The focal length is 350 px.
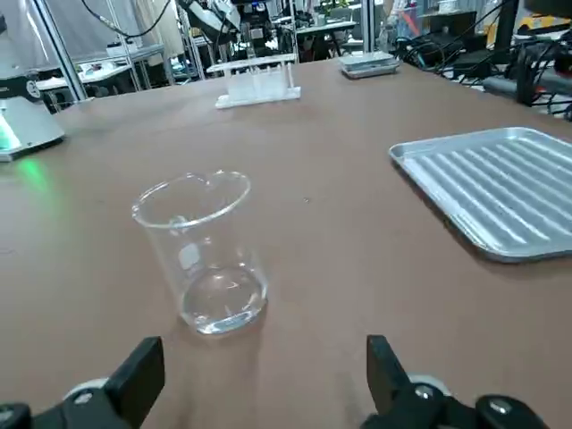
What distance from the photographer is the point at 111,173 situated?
0.586m

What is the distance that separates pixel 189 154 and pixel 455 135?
43.2 centimetres

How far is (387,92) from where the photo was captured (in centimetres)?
80.3

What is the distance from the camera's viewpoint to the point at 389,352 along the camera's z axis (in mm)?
120

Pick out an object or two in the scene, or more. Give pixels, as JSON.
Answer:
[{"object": "beaker", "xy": [203, 252]}]

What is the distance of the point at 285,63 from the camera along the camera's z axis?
0.860 meters

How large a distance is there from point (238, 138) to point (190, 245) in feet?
1.412

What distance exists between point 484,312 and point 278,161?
1.174 feet

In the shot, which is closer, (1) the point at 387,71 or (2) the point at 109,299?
(2) the point at 109,299

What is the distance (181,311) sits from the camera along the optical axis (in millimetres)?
275

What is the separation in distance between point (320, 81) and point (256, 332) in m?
0.915

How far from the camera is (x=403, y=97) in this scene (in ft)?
2.438

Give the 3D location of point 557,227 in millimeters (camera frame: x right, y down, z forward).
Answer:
(234, 10, 297)

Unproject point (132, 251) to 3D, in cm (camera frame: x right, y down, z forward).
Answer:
(-16.3, 3.8, 36.4)

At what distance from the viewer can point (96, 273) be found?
33.9 cm

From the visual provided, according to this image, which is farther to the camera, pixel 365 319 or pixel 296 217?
pixel 296 217

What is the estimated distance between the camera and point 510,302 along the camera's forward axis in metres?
0.239

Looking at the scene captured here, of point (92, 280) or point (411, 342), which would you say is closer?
point (411, 342)
